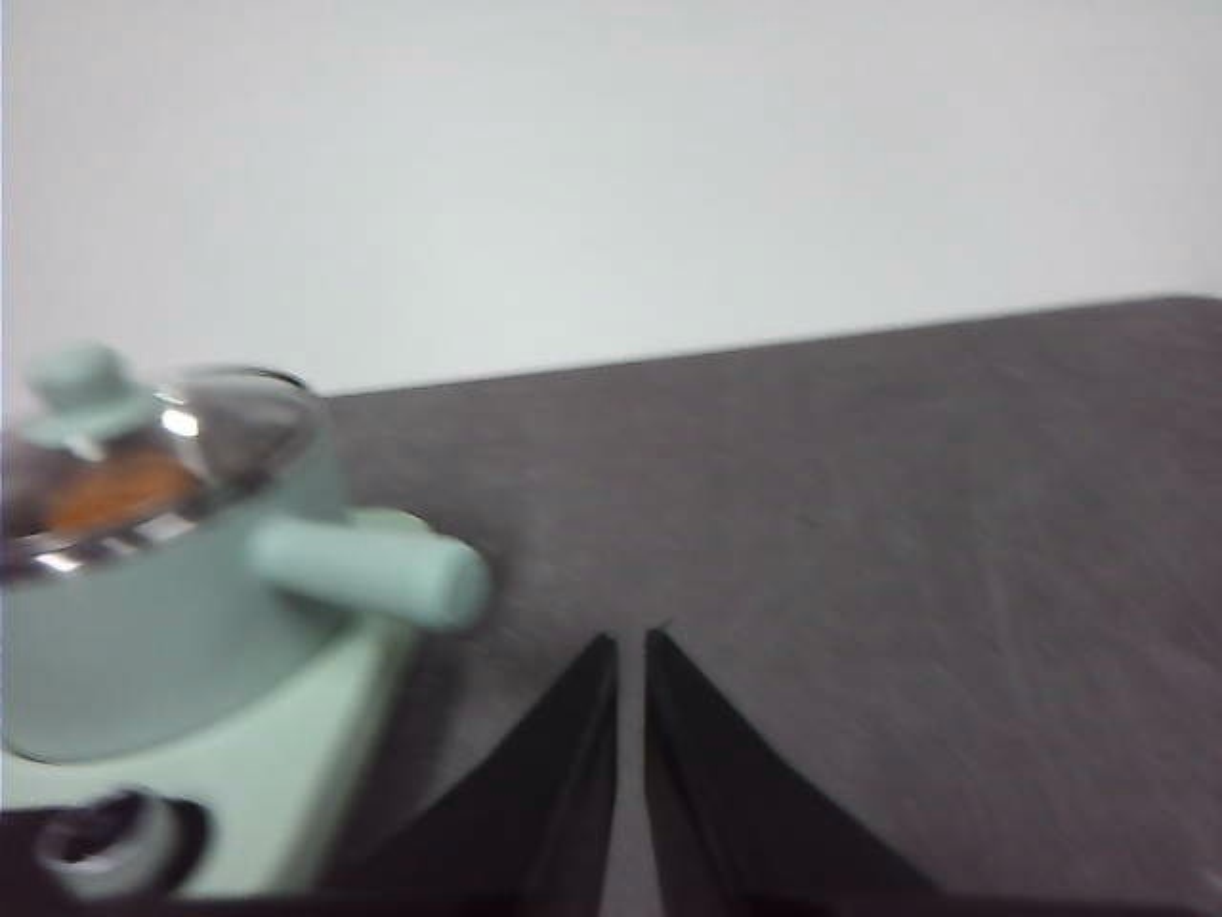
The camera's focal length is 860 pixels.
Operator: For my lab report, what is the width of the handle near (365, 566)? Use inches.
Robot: 1.1 in
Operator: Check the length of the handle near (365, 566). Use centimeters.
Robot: 9.0 cm
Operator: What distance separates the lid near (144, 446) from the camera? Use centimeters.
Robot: 33.3 cm
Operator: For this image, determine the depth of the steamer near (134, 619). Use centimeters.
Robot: 29.4 cm
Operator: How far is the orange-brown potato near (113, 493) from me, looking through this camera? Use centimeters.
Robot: 32.6 cm
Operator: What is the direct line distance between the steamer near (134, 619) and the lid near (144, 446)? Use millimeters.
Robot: 74 mm
